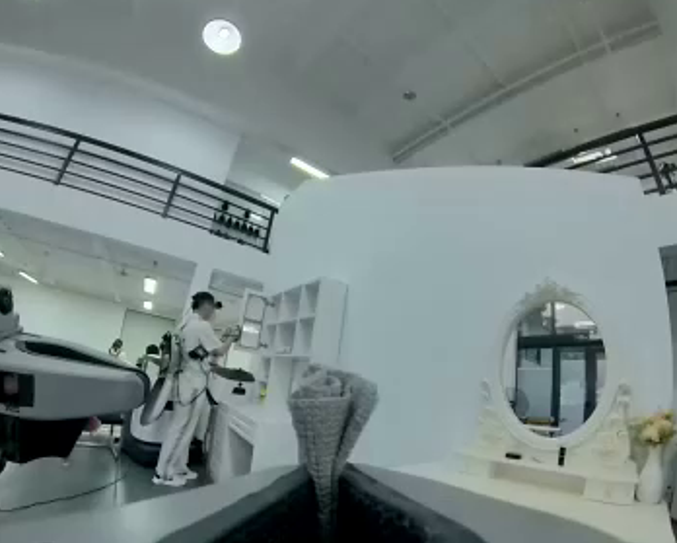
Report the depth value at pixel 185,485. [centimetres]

Somewhere near 197.2 centimetres.

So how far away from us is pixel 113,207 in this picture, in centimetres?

351.5 centimetres or so.

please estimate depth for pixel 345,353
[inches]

Maybe 87.8 inches.

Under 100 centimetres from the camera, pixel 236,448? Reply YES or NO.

NO.

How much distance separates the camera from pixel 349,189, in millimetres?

I'd say 3150 millimetres.

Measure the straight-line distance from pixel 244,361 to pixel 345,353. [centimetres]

180.8 centimetres

